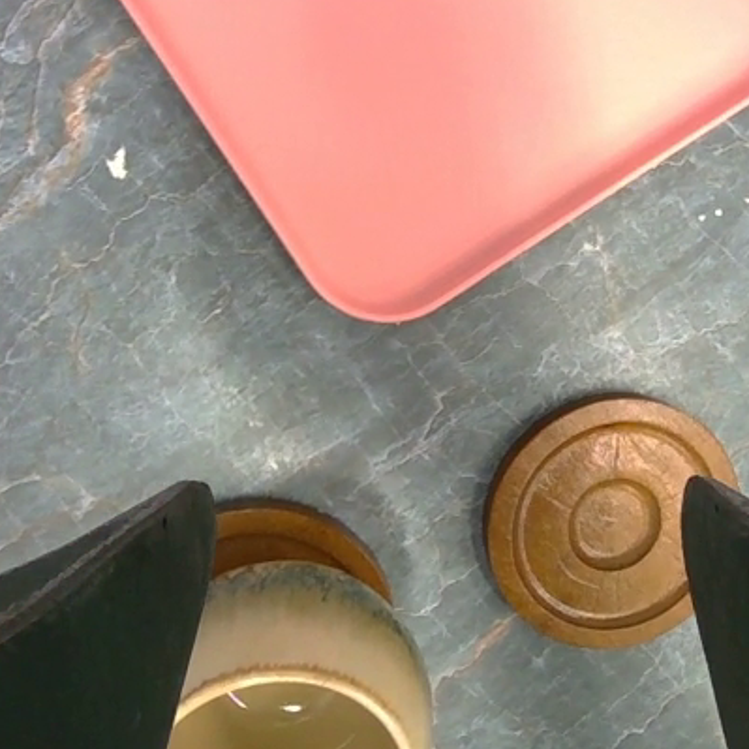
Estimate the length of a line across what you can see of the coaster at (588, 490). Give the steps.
True size ≈ 10.7 cm
Edges: (561, 640), (642, 398)
Size in the image = √((642 − 561)² + (640 − 398)²) = 255 px
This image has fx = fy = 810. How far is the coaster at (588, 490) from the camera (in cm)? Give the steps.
Distance = focal length × true size / size in the image = 810 × 10.7 / 255 = 34.0 cm
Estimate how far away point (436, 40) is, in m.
0.29
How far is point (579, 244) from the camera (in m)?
0.32
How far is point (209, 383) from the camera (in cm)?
30.7
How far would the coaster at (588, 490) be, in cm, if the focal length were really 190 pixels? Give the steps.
Distance = focal length × true size / size in the image = 190 × 10.7 / 255 = 8.0 cm
